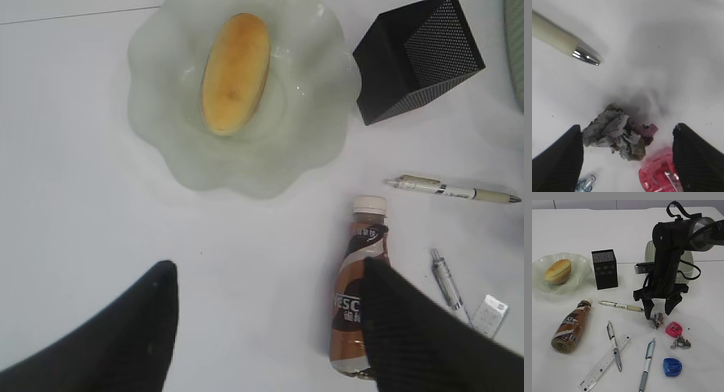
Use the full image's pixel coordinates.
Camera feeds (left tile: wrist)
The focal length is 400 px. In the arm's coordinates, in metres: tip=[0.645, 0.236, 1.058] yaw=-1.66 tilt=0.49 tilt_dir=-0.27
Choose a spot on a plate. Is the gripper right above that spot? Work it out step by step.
Plate: at (164, 107)
Going straight down, the gripper lands at: (239, 245)
Offset right in the image ≈ -0.075 m
Offset up in the image ≈ 0.135 m
Image right, in the arm's axes = (cos(yaw), sin(yaw)) = (cos(-1.66), sin(-1.66)) = (-0.089, -0.996)
Image up, in the arm's axes = (-sin(yaw), cos(yaw)) = (0.996, -0.089)
Move = offset right * image right + offset up * image up = -0.075 * (-0.089, -0.996) + 0.135 * (0.996, -0.089) = (0.141, 0.063) m
New position = tip + move = (0.645, 0.236) + (0.141, 0.063) = (0.786, 0.299) m
Distance to move = sqrt(0.141^2 + 0.063^2) = 0.154 m
Lined up (within 0.02 m)? 0.154 >= 0.02, so no
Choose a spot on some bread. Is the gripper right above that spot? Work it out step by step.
Bread: at (235, 72)
Going straight down, the gripper lands at: (239, 245)
Offset right in the image ≈ -0.007 m
Offset up in the image ≈ 0.157 m
Image right, in the arm's axes = (cos(yaw), sin(yaw)) = (cos(-1.66), sin(-1.66)) = (-0.089, -0.996)
Image up, in the arm's axes = (-sin(yaw), cos(yaw)) = (0.996, -0.089)
Move = offset right * image right + offset up * image up = -0.007 * (-0.089, -0.996) + 0.157 * (0.996, -0.089) = (0.157, -0.007) m
New position = tip + move = (0.645, 0.236) + (0.157, -0.007) = (0.802, 0.229) m
Distance to move = sqrt(0.157^2 + (-0.007)^2) = 0.157 m
Lined up (within 0.02 m)? 0.157 >= 0.02, so no
